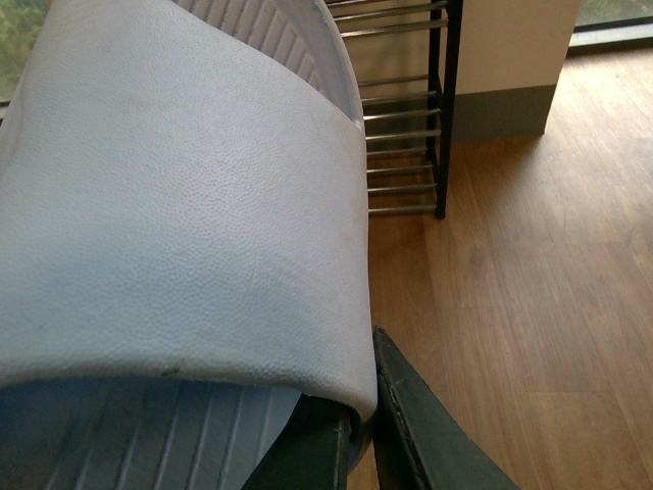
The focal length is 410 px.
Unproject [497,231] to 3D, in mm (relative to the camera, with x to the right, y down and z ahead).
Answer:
(297, -32, 705)

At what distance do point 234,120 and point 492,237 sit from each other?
696 millimetres

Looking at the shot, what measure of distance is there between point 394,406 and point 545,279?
65.6 centimetres

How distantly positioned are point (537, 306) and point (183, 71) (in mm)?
646

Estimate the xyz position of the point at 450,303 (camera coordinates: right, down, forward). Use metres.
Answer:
(0.192, 0.084, 0.630)

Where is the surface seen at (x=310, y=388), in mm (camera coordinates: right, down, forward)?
(-3, 22, 64)

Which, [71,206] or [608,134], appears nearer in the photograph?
[71,206]

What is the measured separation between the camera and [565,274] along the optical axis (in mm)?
636

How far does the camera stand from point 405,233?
28.74 inches

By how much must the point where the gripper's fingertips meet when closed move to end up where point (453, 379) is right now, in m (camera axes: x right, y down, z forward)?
(0.166, 0.155, 0.455)

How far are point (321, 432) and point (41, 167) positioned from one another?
62mm

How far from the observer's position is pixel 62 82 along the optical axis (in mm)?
74

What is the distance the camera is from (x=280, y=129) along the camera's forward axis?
78 millimetres

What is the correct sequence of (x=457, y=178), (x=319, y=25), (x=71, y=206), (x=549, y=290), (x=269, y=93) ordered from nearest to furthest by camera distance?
(x=71, y=206) → (x=269, y=93) → (x=319, y=25) → (x=549, y=290) → (x=457, y=178)

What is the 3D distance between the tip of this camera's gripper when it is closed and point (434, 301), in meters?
0.561

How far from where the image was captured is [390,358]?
0.079 m

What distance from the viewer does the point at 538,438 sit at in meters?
0.498

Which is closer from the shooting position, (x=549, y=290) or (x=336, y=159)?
(x=336, y=159)

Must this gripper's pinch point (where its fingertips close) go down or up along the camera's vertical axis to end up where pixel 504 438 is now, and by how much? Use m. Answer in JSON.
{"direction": "down", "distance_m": 0.212}

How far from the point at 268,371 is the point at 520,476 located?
21.29 inches

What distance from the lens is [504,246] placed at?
2.242ft

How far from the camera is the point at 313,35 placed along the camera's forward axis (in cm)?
11.5

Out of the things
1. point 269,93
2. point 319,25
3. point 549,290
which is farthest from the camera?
point 549,290

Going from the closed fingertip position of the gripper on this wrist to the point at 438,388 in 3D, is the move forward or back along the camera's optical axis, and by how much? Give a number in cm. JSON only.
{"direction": "forward", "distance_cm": 45.0}

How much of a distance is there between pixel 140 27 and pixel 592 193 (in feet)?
2.749

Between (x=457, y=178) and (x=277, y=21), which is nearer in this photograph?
(x=277, y=21)

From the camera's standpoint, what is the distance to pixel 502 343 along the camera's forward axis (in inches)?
22.81
